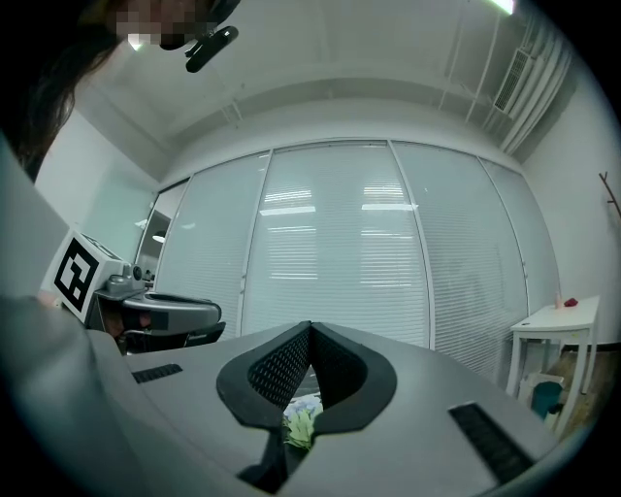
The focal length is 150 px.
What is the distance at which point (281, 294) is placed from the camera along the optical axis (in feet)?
2.581

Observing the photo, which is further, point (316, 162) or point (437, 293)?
point (316, 162)

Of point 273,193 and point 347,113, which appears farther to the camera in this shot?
point 347,113

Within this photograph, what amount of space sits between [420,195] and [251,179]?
129.5 cm

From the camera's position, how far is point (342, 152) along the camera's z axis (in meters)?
1.095

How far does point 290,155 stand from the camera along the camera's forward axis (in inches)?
45.29

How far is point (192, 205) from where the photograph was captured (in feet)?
3.769

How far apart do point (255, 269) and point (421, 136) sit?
6.176 ft

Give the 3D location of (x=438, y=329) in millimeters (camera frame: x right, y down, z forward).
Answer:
(674, 435, 576)

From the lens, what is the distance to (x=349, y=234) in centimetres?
85.2

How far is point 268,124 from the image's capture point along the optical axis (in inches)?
54.65

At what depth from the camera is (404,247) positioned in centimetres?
76.6

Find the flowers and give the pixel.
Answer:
[301,421]

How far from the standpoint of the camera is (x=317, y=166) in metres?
1.067

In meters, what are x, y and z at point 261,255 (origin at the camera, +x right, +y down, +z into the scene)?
(-0.311, 0.047, 0.879)

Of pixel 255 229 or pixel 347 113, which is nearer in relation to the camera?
pixel 255 229

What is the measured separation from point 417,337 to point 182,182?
8.584 feet

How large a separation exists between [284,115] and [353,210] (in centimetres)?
160.9
